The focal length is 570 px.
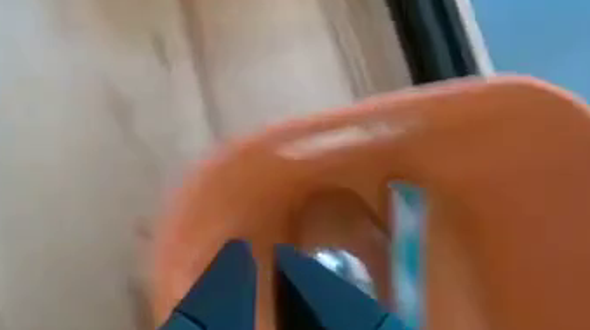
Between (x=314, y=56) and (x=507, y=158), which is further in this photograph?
(x=314, y=56)

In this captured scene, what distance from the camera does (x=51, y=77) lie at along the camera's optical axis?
0.661 feet

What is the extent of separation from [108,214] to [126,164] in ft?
0.065

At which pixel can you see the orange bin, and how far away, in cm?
(472, 204), 22.6 cm

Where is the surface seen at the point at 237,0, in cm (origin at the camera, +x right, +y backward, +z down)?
(-2.5, -23.5, -6.9)

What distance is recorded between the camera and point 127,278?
196 mm

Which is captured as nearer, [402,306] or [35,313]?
[35,313]

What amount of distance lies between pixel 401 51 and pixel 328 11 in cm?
3.7

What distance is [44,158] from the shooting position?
0.194m

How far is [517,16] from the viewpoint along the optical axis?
4.799 feet

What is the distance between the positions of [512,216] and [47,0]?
19.2cm

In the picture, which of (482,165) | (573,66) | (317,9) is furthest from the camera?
(573,66)

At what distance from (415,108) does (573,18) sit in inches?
61.23

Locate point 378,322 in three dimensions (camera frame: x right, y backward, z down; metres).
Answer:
(0.010, -0.074, 0.020)

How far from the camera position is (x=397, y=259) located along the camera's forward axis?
0.732 ft

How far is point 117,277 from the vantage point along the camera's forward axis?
19.5cm

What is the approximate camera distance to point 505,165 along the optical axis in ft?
0.666

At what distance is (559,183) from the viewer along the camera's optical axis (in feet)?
0.641
